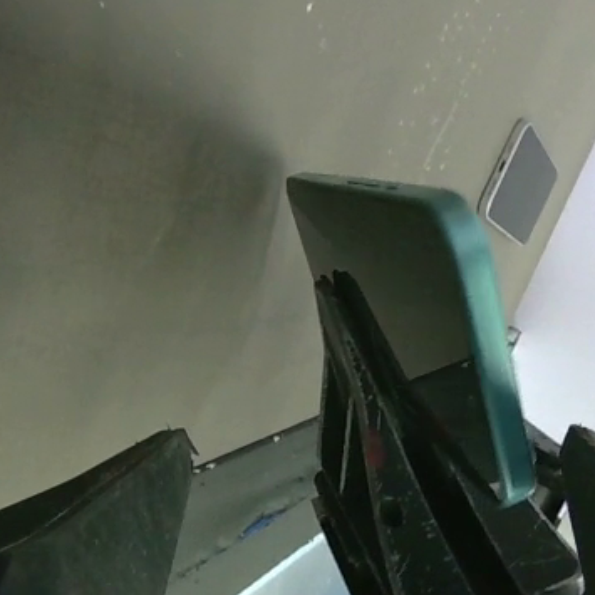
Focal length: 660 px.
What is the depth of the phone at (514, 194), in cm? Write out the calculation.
Actual size ≈ 7.2 cm
Edges: (499, 228), (540, 142)
Size in pixels = √((540 − 499)² + (228 − 142)²) = 95 px
Distance from the camera = focal length × actual size / size in pixels = 660 × 7.2 / 95 = 50.0 cm
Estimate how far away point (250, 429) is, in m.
0.324
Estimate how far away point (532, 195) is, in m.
0.538
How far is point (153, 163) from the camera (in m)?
0.189
